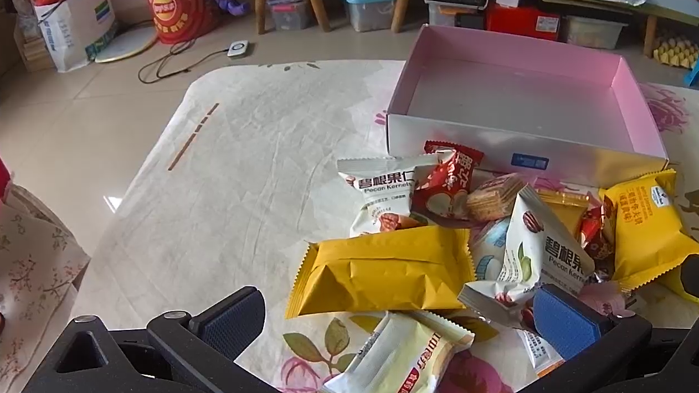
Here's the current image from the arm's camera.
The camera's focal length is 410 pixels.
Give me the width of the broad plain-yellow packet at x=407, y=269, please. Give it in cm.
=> 4.8 cm
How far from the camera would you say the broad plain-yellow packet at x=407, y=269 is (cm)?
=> 23.5 cm
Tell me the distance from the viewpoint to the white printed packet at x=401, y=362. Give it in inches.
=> 8.9 in
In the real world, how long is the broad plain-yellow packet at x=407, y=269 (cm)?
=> 11.4 cm
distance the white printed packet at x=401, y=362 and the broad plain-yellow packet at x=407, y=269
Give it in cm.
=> 5.5 cm
